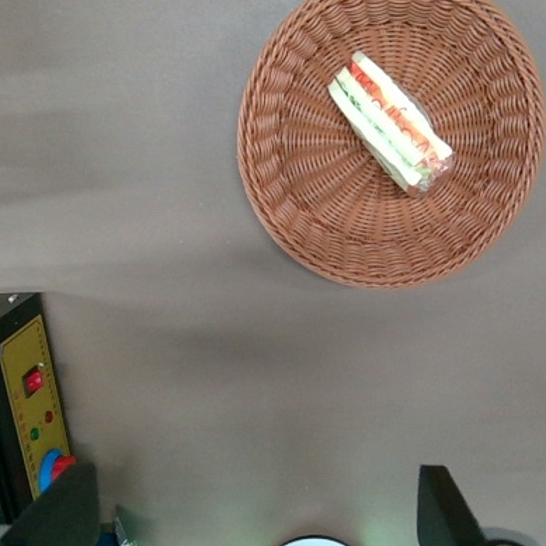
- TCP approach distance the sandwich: 13.1 inches
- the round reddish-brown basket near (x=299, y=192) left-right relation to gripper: right
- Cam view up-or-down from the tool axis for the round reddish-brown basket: up
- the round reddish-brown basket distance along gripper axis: 17.1 inches
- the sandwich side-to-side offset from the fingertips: right by 3.5 inches
